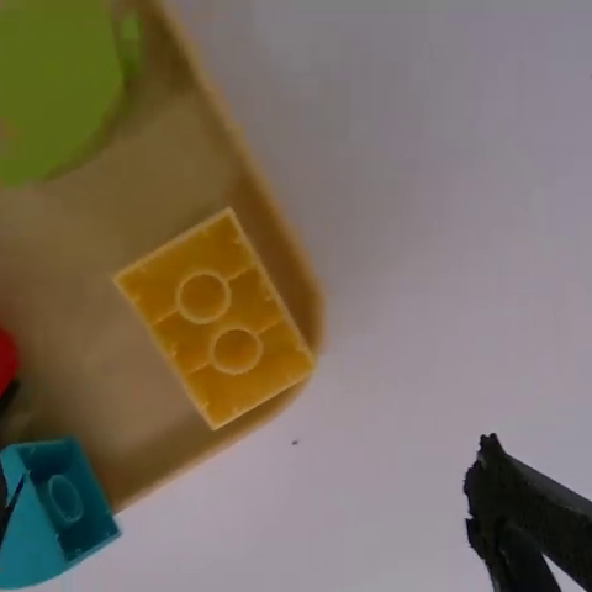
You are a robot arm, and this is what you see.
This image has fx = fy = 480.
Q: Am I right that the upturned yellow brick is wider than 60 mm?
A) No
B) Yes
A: A) No
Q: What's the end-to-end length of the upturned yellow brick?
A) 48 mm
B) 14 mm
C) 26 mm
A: A) 48 mm
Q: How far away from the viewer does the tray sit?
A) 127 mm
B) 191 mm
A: A) 127 mm
